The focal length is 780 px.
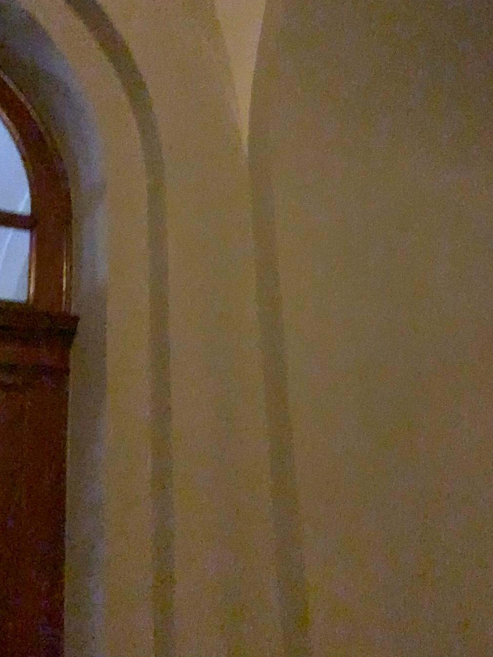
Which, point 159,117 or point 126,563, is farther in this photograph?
point 159,117

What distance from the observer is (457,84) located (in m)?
3.08

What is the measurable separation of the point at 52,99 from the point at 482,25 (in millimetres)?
1721

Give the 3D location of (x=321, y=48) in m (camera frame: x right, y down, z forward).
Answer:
(0.28, -1.05, 2.85)

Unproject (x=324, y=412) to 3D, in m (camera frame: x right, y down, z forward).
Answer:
(0.25, 0.27, 2.53)

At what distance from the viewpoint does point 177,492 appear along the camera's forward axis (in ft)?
7.74

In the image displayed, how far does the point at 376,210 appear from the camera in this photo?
287 centimetres

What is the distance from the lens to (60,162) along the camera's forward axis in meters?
2.94

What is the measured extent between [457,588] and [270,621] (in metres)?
0.62

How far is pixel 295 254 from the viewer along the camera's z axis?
2.67m

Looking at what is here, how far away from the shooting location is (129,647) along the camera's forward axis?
2248 millimetres

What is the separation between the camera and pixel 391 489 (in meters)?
2.52

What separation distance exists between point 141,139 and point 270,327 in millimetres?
826

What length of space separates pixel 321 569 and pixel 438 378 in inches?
31.2

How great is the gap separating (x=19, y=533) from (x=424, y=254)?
170 centimetres

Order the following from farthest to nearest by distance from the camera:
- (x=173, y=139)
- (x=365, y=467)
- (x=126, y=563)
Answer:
(x=173, y=139) → (x=365, y=467) → (x=126, y=563)

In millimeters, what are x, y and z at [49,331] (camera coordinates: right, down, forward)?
(-689, 8, 2774)

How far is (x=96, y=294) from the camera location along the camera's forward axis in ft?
9.00

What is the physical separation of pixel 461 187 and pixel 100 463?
1726 mm

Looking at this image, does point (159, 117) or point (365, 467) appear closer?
point (365, 467)

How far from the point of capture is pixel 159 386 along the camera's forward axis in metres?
2.51

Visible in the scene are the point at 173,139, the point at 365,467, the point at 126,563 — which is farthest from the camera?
the point at 173,139
